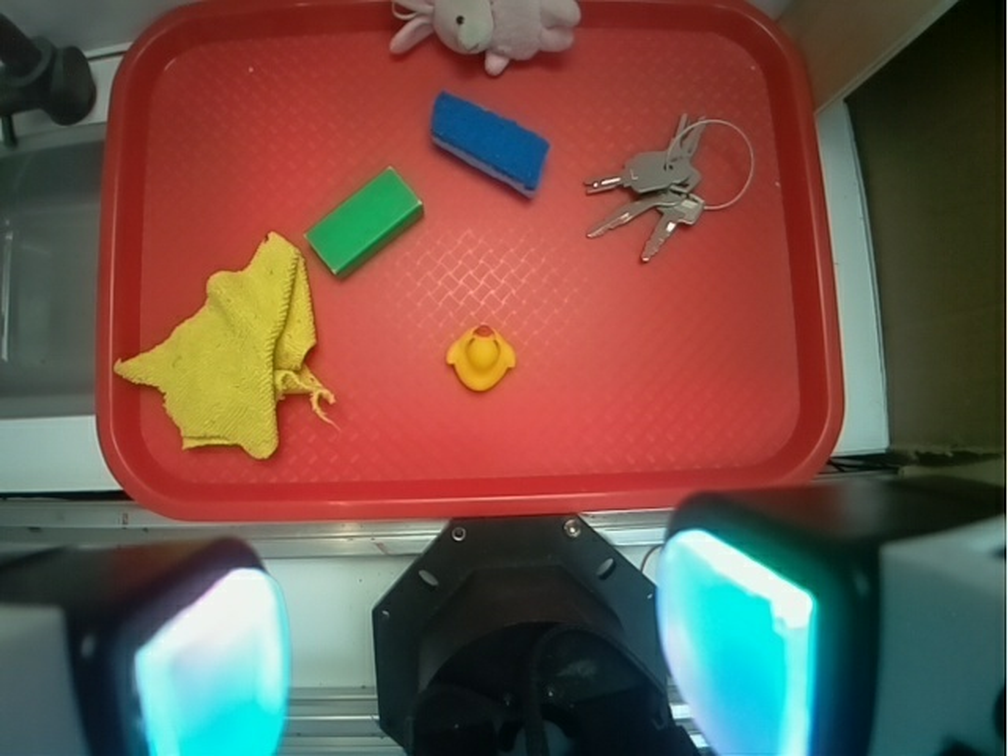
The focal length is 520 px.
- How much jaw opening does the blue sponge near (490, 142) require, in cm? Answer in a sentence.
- From the image, the width of the blue sponge near (490, 142) is estimated at 3.1 centimetres.
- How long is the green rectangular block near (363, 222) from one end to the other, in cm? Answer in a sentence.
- Judging from the image, the green rectangular block near (363, 222) is about 6.0 centimetres long.
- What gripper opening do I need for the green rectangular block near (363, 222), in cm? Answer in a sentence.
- To fit around the green rectangular block near (363, 222), the fingers should spread 3.1 centimetres.
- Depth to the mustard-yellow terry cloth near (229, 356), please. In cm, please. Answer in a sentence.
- The mustard-yellow terry cloth near (229, 356) has a depth from the camera of 25.5 centimetres.
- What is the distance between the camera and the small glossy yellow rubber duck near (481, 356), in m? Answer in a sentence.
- The camera sees the small glossy yellow rubber duck near (481, 356) at a depth of 0.256 metres.
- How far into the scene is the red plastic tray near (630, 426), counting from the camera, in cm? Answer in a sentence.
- The estimated depth of the red plastic tray near (630, 426) from the camera is 27.8 centimetres.
